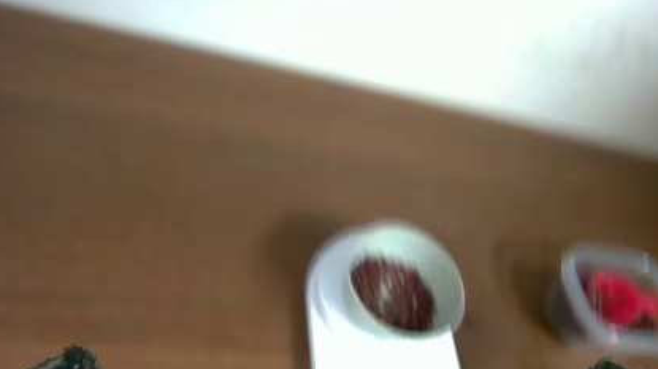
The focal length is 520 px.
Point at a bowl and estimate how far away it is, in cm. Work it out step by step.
Position in the image: (392, 241)
Edges: (344, 280), (460, 280)
Size in pixels = 460 − 344 = 116 px
Actual size ≈ 12.0 cm
Depth = focal length × actual size ÷ size in pixels = 520 × 12.0 ÷ 116 = 53.8 cm
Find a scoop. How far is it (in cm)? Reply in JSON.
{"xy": [625, 304], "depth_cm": 62.3}
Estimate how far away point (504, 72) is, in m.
0.78
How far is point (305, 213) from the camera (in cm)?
59.7
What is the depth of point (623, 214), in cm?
84.2
